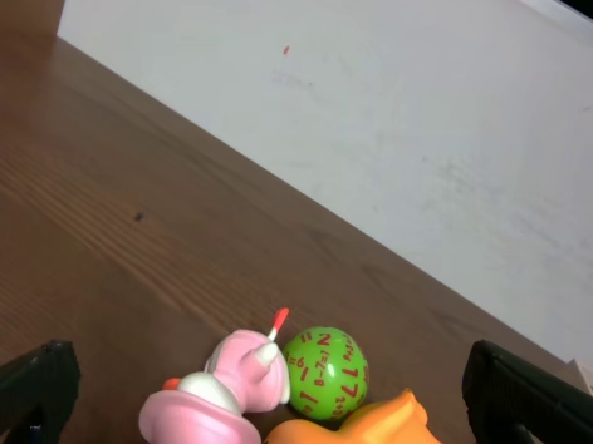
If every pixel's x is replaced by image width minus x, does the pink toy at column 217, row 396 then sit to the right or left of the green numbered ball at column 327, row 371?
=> right
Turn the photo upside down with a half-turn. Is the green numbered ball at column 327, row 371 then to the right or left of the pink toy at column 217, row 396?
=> left
